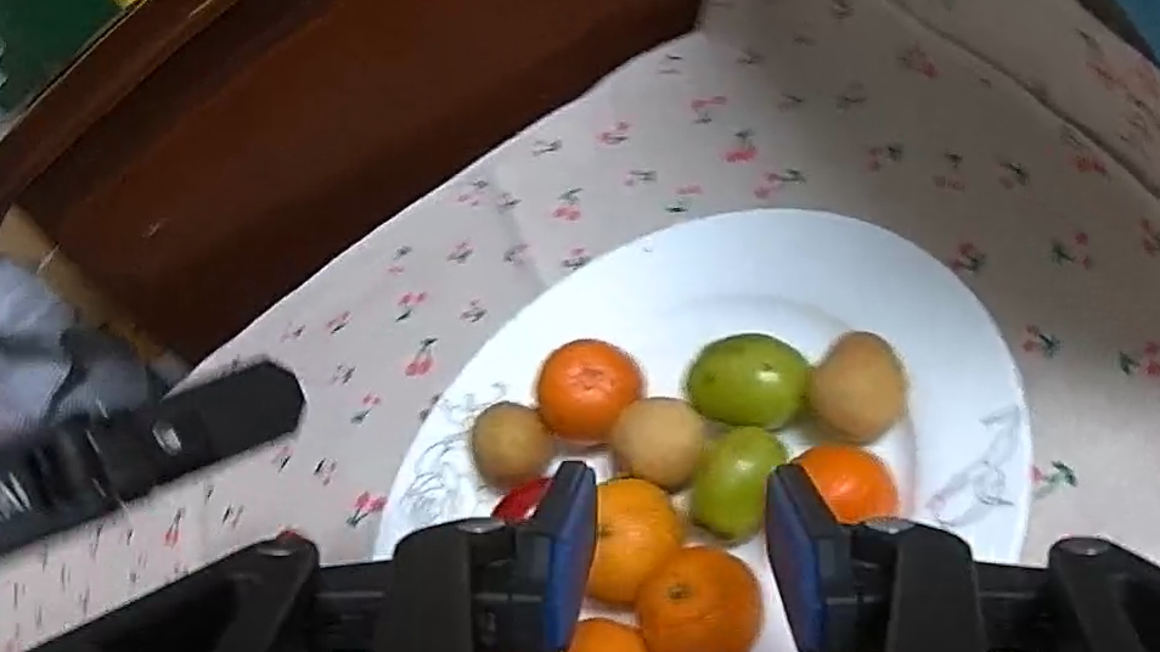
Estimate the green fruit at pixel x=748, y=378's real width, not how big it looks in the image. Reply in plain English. The real width of the green fruit at pixel x=748, y=378 is roughly 33mm.
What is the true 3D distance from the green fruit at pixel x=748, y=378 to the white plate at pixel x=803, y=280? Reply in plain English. A string stretched from the green fruit at pixel x=748, y=378 to the white plate at pixel x=803, y=280 would measure 51mm.
